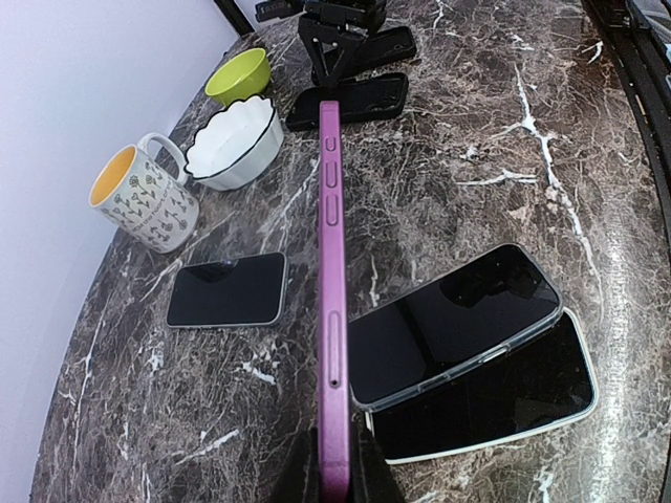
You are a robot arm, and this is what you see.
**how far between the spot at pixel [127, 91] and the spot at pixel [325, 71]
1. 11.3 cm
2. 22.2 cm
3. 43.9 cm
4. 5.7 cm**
3

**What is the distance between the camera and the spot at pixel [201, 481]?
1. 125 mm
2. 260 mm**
2

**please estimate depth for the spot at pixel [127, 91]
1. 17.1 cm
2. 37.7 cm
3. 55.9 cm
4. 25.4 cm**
3

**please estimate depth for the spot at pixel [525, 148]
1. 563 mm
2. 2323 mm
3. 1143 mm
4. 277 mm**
4

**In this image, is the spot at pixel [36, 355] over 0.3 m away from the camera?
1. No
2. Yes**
2

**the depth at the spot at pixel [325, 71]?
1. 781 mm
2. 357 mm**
2

